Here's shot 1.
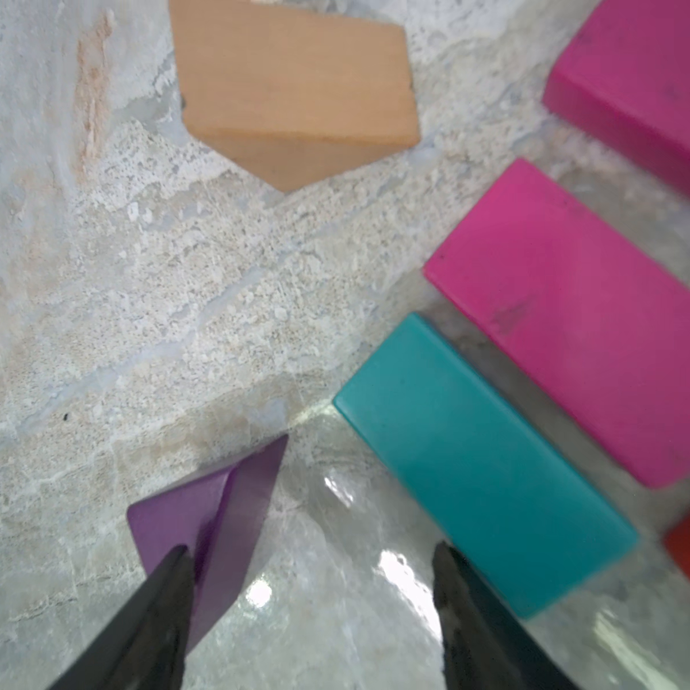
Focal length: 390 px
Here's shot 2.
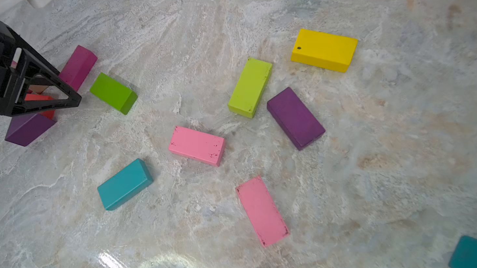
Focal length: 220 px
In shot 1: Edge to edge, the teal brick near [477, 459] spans 3 cm.
